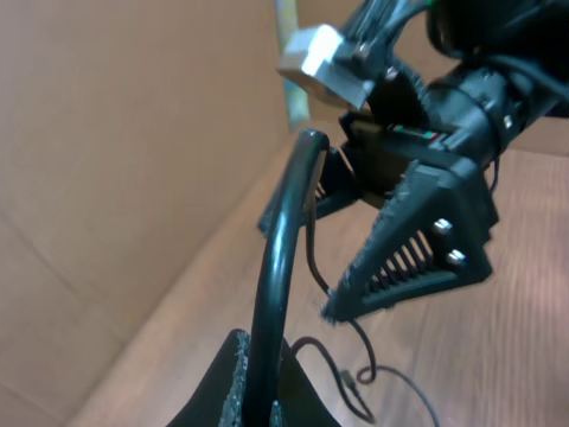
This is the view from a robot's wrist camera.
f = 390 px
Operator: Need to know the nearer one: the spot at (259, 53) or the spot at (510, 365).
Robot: The spot at (510, 365) is nearer.
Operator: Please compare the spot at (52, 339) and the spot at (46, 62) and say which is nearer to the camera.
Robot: the spot at (46, 62)
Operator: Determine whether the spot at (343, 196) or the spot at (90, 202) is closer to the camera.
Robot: The spot at (343, 196) is closer to the camera.
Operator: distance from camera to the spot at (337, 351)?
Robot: It's about 0.623 m away.
